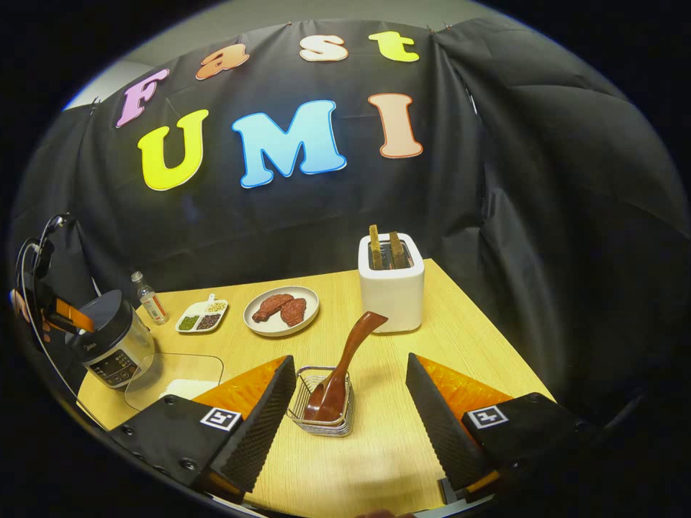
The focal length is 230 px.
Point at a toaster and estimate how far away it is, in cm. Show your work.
Position in the image: (391, 282)
Endpoints: (360, 285), (423, 279)
Size in the image = √((423 − 360)² + (285 − 279)²) = 63 px
True size ≈ 11.4 cm
Depth = focal length × true size ÷ size in the image = 230 × 11.4 ÷ 63 = 41.6 cm
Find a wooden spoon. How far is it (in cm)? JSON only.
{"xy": [342, 366], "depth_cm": 27.2}
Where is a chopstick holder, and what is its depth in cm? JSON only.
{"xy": [337, 429], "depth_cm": 22.6}
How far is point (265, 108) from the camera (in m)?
0.581
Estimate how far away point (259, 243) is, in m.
0.784
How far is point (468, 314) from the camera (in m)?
0.475
